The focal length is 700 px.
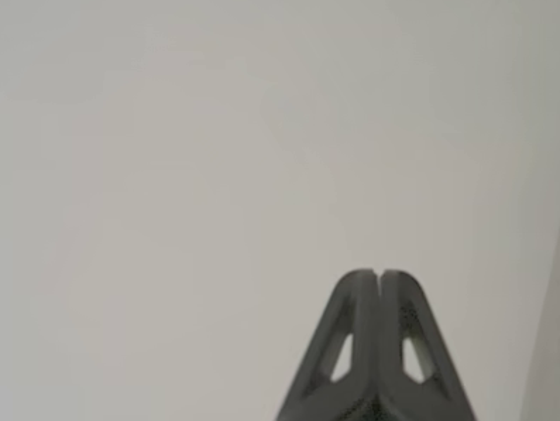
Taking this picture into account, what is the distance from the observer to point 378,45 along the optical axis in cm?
58.2

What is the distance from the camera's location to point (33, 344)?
66.4 centimetres

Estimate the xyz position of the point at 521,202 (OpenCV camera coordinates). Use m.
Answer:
(0.232, -0.009, 0.646)

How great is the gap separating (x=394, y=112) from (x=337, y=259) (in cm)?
15.5

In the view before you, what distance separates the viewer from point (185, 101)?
617 millimetres

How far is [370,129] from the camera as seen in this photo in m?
0.62

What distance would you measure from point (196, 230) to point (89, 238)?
9.3cm

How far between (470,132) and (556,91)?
3.28 inches

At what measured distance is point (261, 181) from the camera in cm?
64.9

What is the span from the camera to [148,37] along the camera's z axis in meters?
0.59

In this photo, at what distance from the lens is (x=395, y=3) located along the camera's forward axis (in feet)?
1.85

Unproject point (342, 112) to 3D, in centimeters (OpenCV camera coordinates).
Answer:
(5.5, -8.8, 61.4)

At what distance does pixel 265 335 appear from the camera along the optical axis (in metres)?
0.69

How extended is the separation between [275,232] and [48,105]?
22.6cm

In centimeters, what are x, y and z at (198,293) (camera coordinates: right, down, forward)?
(-7.6, 7.7, 66.7)

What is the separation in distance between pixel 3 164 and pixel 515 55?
17.62 inches

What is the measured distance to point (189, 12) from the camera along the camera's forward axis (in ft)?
1.91

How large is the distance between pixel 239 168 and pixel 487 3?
0.26 m
